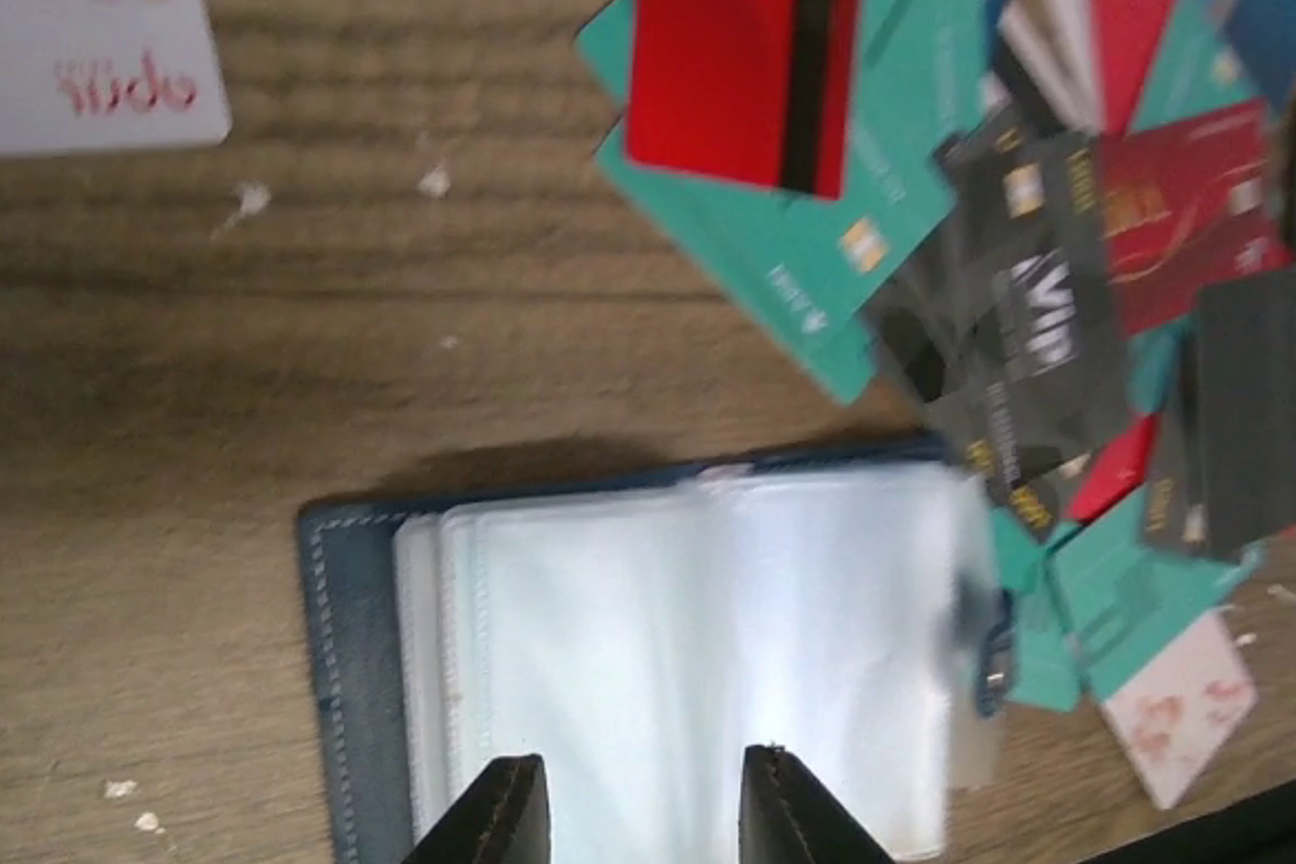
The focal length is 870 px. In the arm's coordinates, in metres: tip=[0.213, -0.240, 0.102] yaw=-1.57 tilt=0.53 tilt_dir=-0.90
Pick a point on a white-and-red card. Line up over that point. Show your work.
White-and-red card: pixel (56, 51)
Going straight down, the gripper lands at: (479, 634)
Error right in the image ~ -0.063 m
Error up in the image ~ 0.101 m
Image right, in the arm's axes = (cos(yaw), sin(yaw)) = (cos(-1.57), sin(-1.57)) = (0.001, -1.000)
Image up, in the arm's axes = (-sin(yaw), cos(yaw)) = (1.000, 0.001)
Move = error right * image right + error up * image up = -0.063 * (0.001, -1.000) + 0.101 * (1.000, 0.001) = (0.101, 0.063) m
Target = tip + move = (0.213, -0.240) + (0.101, 0.063) = (0.314, -0.177) m
Length of the move = sqrt(0.101**2 + 0.063**2) = 0.119 m
Lined up before moving (within 0.02 m)? 0.119 >= 0.02, so no
